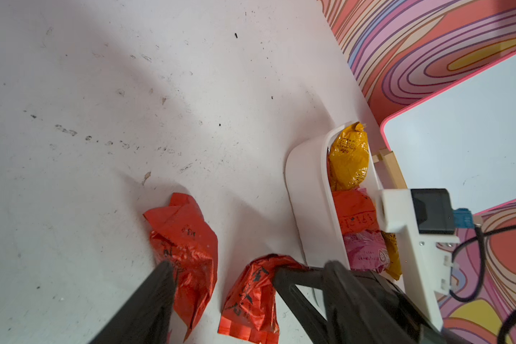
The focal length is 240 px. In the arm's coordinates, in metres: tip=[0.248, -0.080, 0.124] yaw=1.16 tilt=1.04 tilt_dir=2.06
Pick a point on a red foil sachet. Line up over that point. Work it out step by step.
Red foil sachet: pixel (183, 239)
Where the gripper would land: (130, 247)
Error right in the image ≈ 0.018 m
Error up in the image ≈ 0.007 m
Image right, in the arm's axes = (cos(yaw), sin(yaw)) = (cos(1.16), sin(1.16)) = (0.399, 0.917)
Image up, in the arm's axes = (-sin(yaw), cos(yaw)) = (-0.917, 0.399)
Move = error right × image right + error up × image up = 0.018 × (0.399, 0.917) + 0.007 × (-0.917, 0.399) = (0.001, 0.019) m
New position = tip + move = (0.248, -0.080) + (0.001, 0.019) = (0.249, -0.061) m
Length of the move = √(0.001² + 0.019²) = 0.019 m
Lined up already (within 0.02 m)? 0.019 < 0.02, so yes
